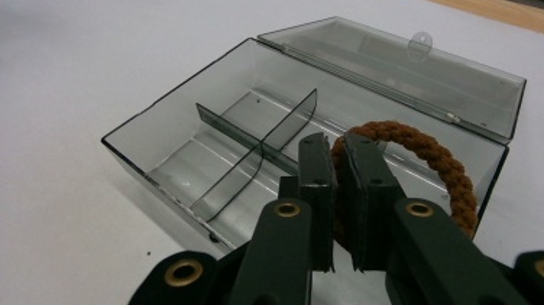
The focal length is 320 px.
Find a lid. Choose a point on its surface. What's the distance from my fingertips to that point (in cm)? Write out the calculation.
Where the fingertips would meet: at (331, 156), depth ≈ 11.2 cm
Lid: at (468, 93), depth ≈ 24.8 cm
Forward = object depth - fingertip depth = 24.8 - 11.2 = 13.6 cm
Right of the fingertips ≈ 11.9 cm
Down from the fingertips ≈ -4.2 cm
Distance = sqrt(forward^2 + right^2 + down^2) = sqrt(13.6^2 + 11.9^2 + (-4.2)^2) = 18.6 cm
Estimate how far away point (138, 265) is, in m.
0.170
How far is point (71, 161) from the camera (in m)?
0.218
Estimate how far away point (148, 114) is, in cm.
18.6
